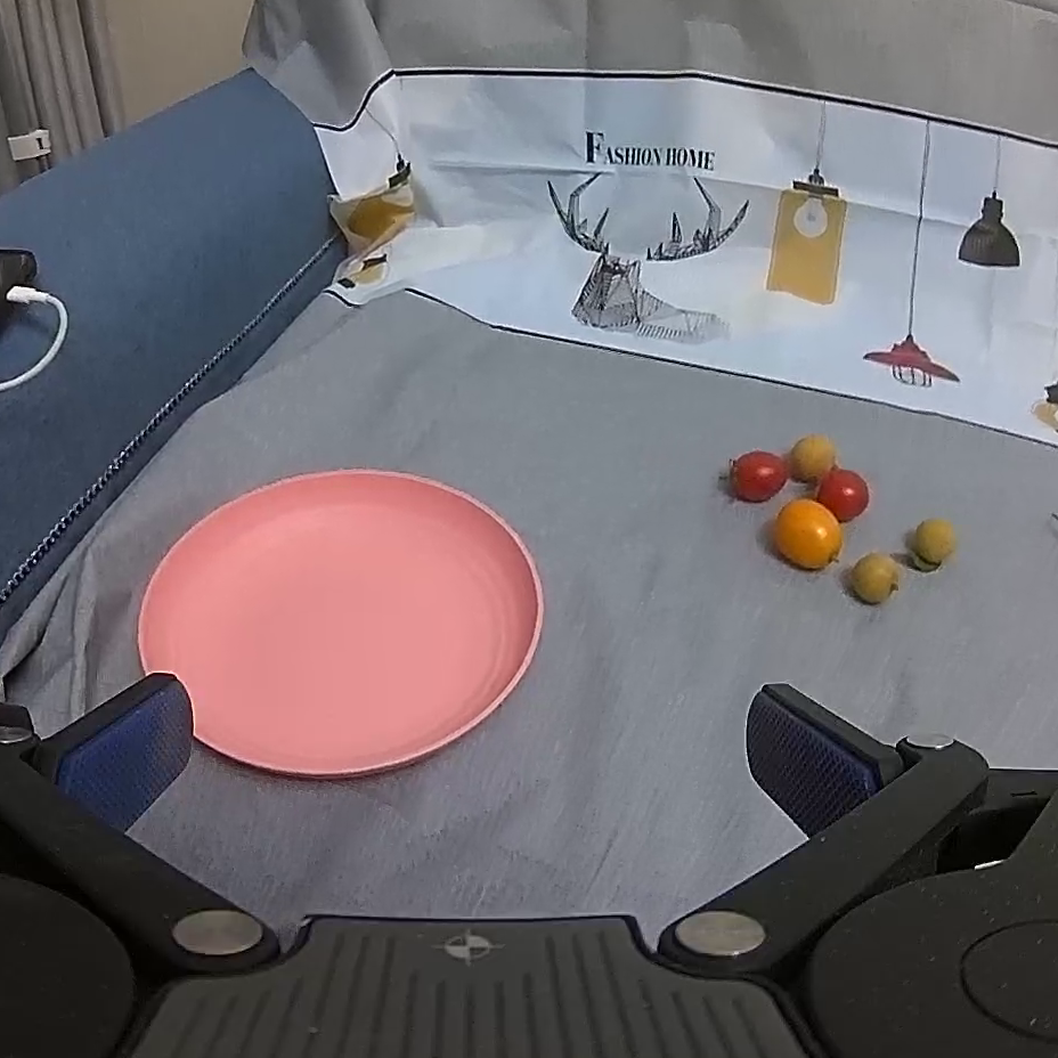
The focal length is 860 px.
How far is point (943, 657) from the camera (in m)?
0.394
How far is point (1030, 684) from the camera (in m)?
0.372
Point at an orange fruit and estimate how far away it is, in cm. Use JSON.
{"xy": [805, 531], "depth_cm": 44.6}
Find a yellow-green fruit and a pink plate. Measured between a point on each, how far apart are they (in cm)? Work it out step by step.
Yellow-green fruit: pixel (875, 574), depth ≈ 42.4 cm
Pink plate: pixel (342, 625), depth ≈ 42.1 cm
Gap across the image ≈ 28.3 cm
Depth gap = 42.4 − 42.1 = 0.3 cm
Distance = √(gap across the image² + depth gap²) = √(28.3² + 0.3²) = 28.3 cm
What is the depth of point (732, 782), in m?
0.350
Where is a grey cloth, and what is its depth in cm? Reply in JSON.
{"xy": [608, 789], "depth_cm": 35.2}
